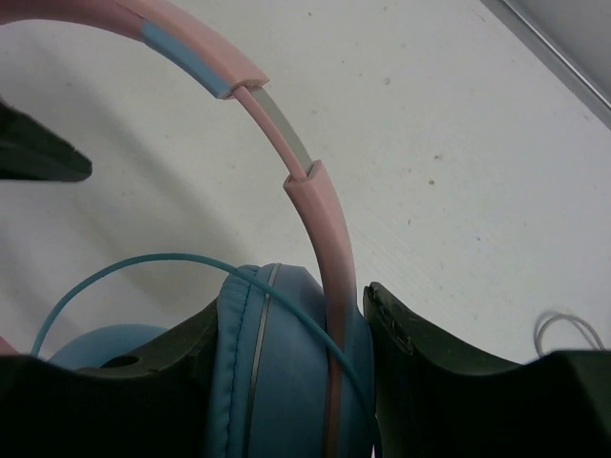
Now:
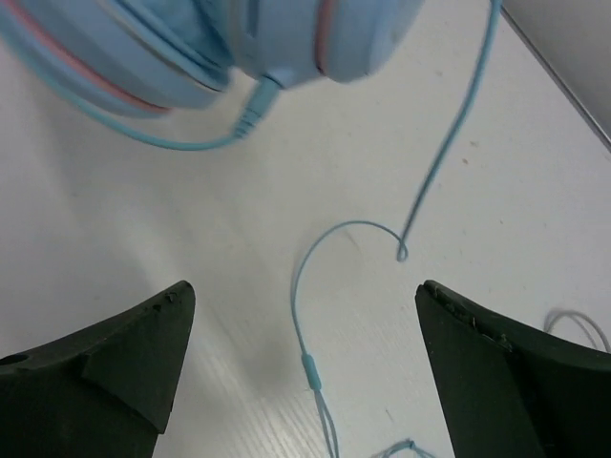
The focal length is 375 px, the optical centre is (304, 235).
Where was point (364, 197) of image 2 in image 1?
hidden
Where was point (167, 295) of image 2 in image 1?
on the gripper
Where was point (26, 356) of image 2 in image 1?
on the gripper
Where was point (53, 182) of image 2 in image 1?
hidden
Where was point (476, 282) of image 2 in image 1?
[462, 315]
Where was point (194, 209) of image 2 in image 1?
hidden
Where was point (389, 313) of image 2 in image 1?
hidden
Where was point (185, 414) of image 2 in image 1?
out of view
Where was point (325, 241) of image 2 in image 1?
hidden
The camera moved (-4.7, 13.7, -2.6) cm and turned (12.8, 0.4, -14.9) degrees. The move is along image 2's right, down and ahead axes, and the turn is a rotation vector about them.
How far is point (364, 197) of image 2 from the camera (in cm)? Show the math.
In image 1: hidden, so can't triangulate
Estimated depth ≈ 33.3 cm
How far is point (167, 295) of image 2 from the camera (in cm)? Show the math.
In image 1: it moves with the camera, so can't triangulate
Estimated depth ≈ 12.6 cm
